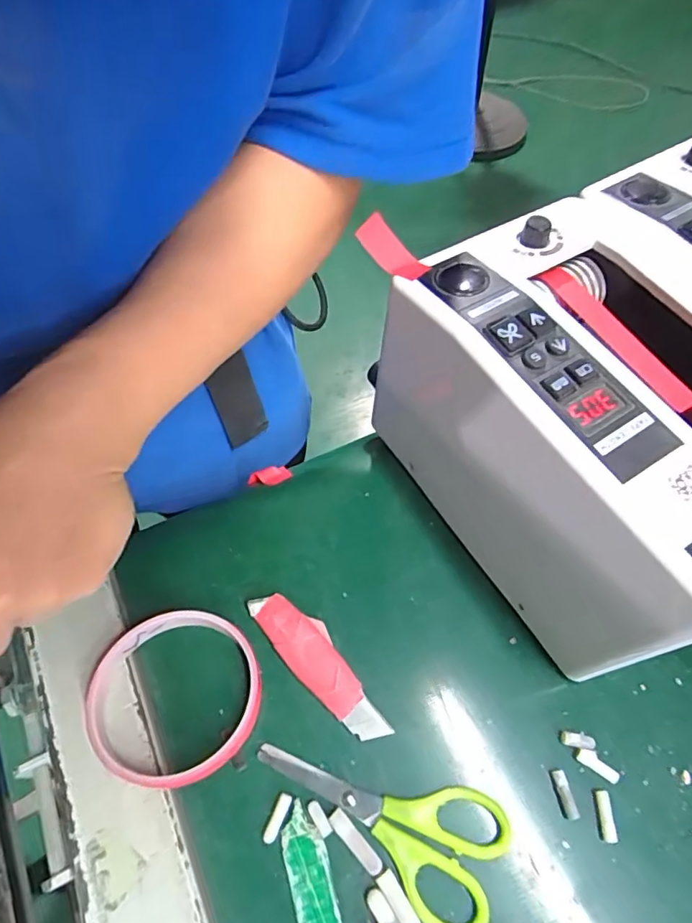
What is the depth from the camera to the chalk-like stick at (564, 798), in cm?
27.8
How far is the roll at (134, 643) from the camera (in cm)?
28.3
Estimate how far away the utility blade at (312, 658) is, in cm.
29.8
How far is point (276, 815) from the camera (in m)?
0.264
